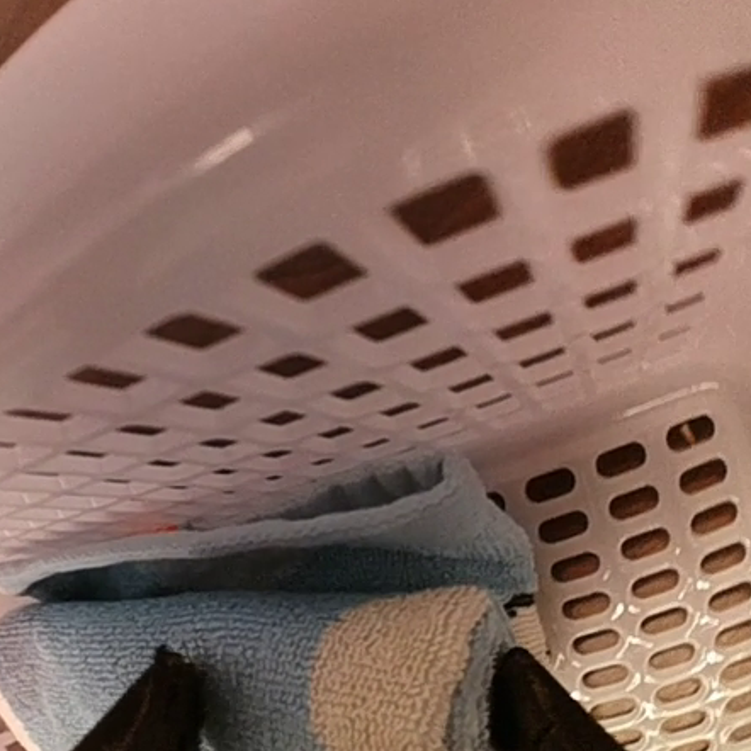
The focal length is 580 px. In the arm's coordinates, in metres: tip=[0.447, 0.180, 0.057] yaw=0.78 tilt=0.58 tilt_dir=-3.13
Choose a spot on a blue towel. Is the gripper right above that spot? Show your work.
Blue towel: pixel (342, 622)
Where the gripper would land: (342, 682)
Offset right in the picture ≈ 0.006 m
Offset up in the picture ≈ 0.019 m
Picture right, in the arm's axes = (cos(yaw), sin(yaw)) = (cos(0.78), sin(0.78)) = (0.711, 0.703)
Picture up, in the arm's axes = (-sin(yaw), cos(yaw)) = (-0.703, 0.711)
Move = offset right · picture right + offset up · picture up = 0.006 · (0.711, 0.703) + 0.019 · (-0.703, 0.711) = (-0.009, 0.018) m
Target = tip + move = (0.447, 0.180) + (-0.009, 0.018) = (0.438, 0.198) m
Distance to move = √((-0.009)² + 0.018²) = 0.02012 m
Lined up (within 0.02 m)? 0.02012 ≥ 0.02, so no
